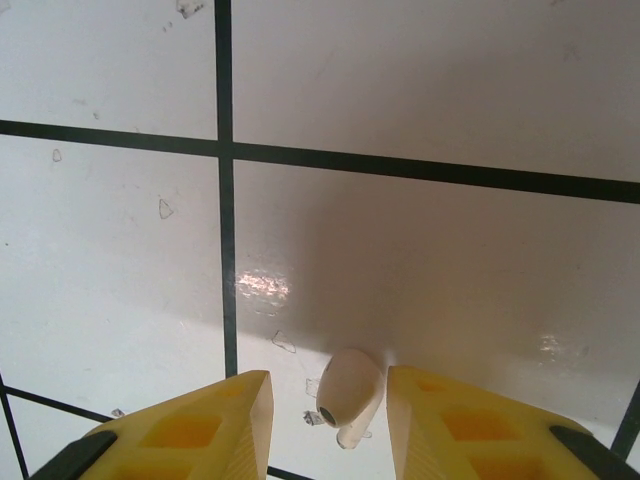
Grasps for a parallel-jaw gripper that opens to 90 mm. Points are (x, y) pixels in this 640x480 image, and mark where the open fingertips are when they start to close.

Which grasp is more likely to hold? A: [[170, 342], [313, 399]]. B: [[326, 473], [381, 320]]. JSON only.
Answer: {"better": "B", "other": "misses"}

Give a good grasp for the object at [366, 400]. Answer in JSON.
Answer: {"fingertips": [[272, 359], [435, 420]]}

